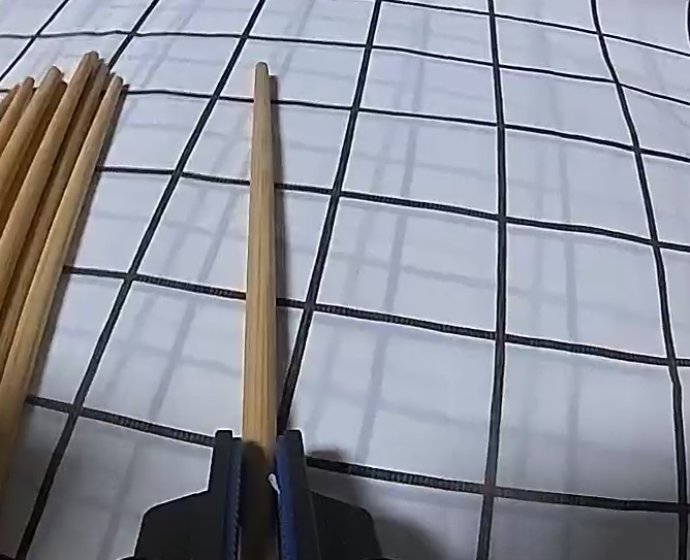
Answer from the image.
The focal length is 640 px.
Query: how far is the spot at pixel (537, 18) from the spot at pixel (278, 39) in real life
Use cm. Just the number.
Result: 11.0
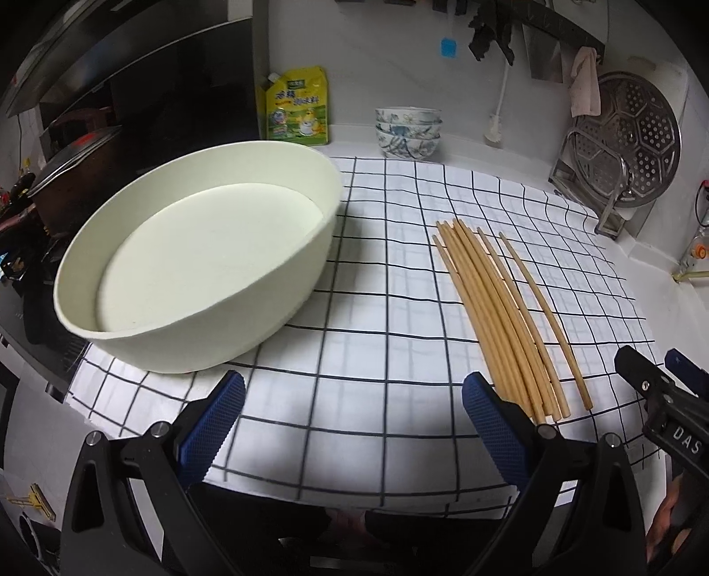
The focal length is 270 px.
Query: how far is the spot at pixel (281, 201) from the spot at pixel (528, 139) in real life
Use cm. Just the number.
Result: 57.0
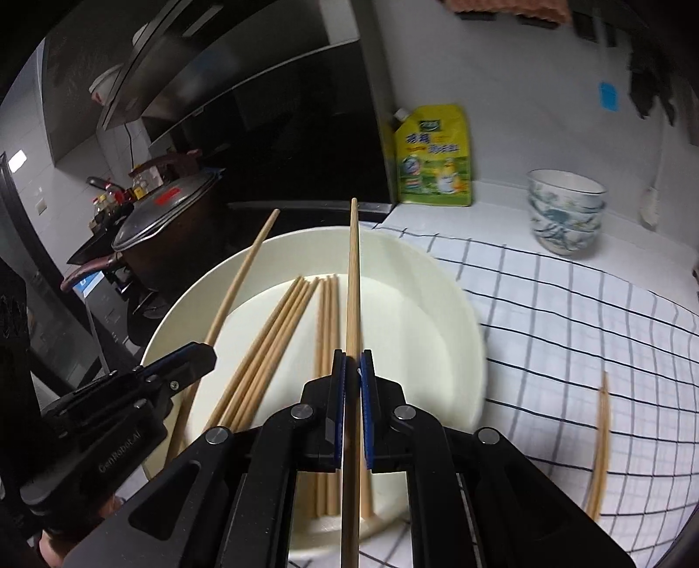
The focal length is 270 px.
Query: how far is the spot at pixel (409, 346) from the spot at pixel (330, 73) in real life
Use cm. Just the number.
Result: 40.0
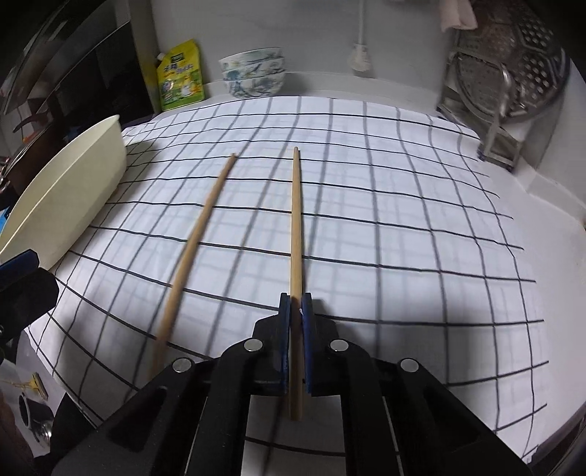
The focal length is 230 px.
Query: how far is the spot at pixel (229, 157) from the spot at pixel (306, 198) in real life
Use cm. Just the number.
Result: 11.1
